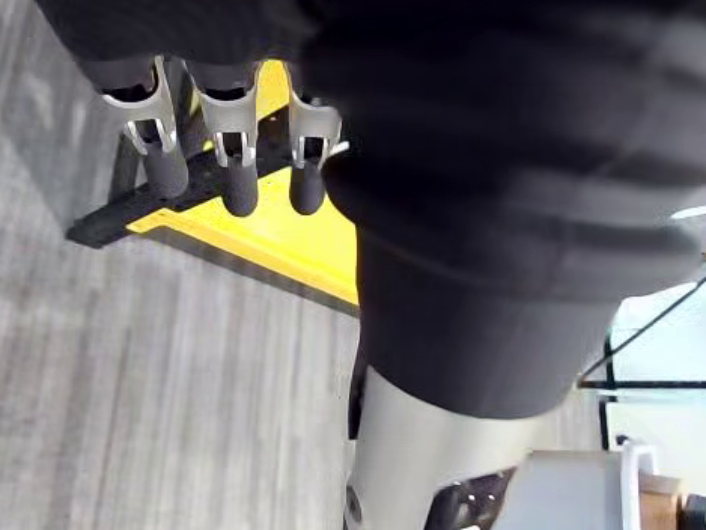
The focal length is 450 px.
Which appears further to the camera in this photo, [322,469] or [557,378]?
[322,469]

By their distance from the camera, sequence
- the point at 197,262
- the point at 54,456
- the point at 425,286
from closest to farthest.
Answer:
the point at 425,286
the point at 54,456
the point at 197,262

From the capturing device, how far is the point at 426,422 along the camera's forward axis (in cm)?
7.8

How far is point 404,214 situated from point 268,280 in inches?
31.60

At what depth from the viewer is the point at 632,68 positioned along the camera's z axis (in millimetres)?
49

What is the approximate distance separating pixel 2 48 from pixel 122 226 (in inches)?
9.98

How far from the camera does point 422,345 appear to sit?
0.236ft

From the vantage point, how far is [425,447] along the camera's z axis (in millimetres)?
81

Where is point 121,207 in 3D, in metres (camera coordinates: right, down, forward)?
(-0.280, -0.069, 0.534)

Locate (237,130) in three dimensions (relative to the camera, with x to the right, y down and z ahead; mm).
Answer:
(-40, -45, 152)

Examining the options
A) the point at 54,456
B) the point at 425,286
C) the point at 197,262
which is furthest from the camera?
the point at 197,262

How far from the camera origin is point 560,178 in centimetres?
5.4

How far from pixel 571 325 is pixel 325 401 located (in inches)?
35.64

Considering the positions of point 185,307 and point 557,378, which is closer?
point 557,378

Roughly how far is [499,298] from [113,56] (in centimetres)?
7.9

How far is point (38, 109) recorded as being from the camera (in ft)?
1.834

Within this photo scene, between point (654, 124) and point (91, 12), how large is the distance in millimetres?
80

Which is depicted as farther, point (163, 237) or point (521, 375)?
point (163, 237)

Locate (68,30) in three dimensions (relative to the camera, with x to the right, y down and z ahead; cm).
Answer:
(-4.8, -4.0, 7.5)

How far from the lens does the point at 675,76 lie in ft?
0.164

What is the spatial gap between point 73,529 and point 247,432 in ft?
0.916

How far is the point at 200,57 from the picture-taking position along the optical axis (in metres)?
0.080

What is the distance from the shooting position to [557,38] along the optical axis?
0.047m
